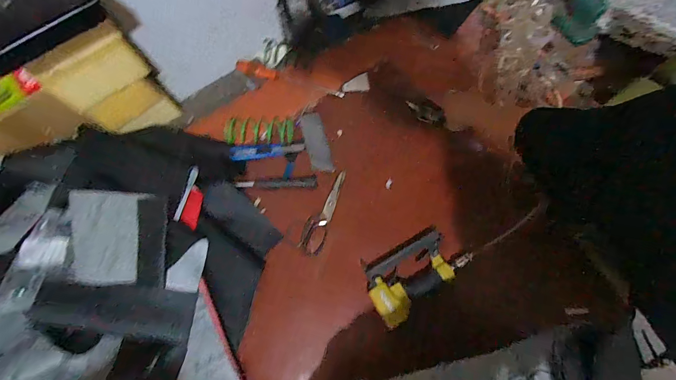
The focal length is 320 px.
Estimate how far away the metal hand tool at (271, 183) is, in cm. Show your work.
Opposite edges: (234, 183), (317, 181)
Physical span across the line of sight ≈ 17.9 cm
Apparent span = √((317 − 234)² + (183 − 181)²) = 83 px
Depth = focal length × physical span ÷ apparent span = 320 × 17.9 ÷ 83 = 69.0 cm
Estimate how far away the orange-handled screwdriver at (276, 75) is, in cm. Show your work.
Opposite edges: (235, 66), (337, 89)
Physical span across the line of sight ≈ 25.4 cm
Apparent span = √((337 − 235)² + (89 − 66)²) = 105 px
Depth = focal length × physical span ÷ apparent span = 320 × 25.4 ÷ 105 = 77.4 cm
